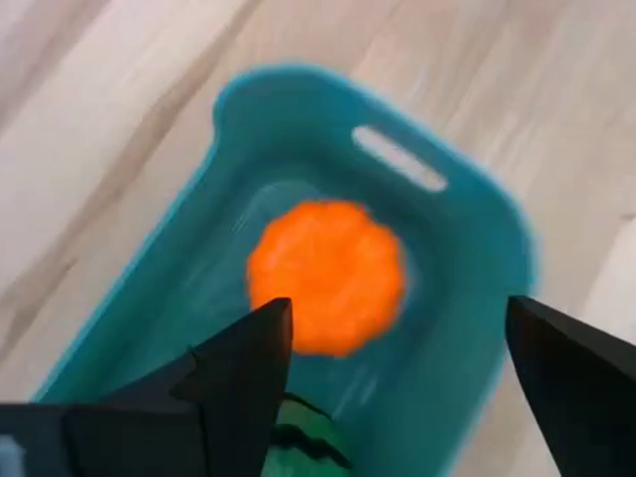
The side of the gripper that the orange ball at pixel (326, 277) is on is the left.
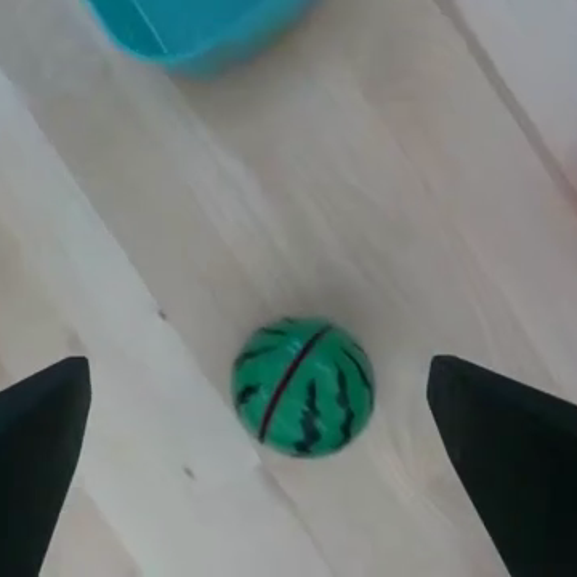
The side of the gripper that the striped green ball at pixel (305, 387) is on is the right.
